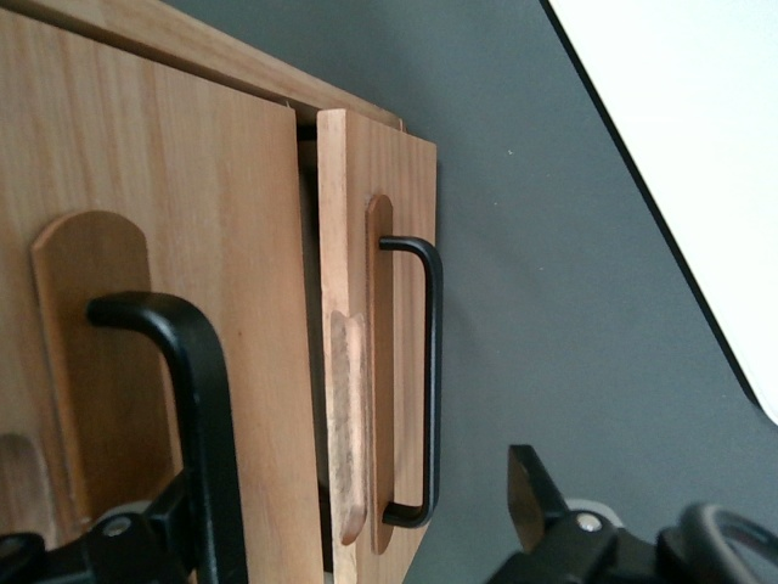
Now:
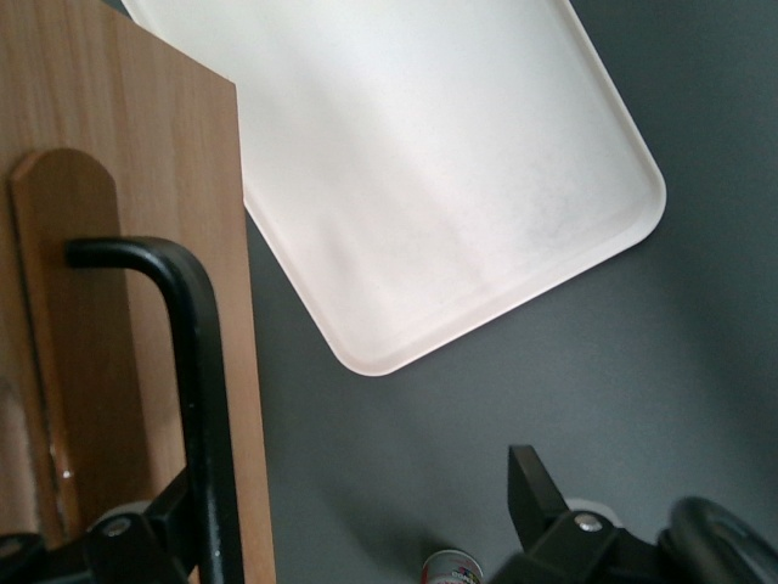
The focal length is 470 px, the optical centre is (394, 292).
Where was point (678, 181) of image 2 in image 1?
out of view
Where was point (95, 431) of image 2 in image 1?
moved
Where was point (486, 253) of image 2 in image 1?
out of view
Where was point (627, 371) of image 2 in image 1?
out of view
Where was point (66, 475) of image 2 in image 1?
moved
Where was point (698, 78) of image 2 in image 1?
out of view
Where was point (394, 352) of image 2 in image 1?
out of view
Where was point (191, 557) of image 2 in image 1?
on the gripper
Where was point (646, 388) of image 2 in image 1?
out of view
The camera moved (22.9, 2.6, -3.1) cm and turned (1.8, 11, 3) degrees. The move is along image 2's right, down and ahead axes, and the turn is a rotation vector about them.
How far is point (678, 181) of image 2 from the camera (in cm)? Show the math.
Same point in image 1: out of view, so can't triangulate
Depth by eye ≈ 32.1 cm
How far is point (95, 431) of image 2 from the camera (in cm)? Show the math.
Same point in image 1: it moved, so can't triangulate
Depth by eye ≈ 12.0 cm
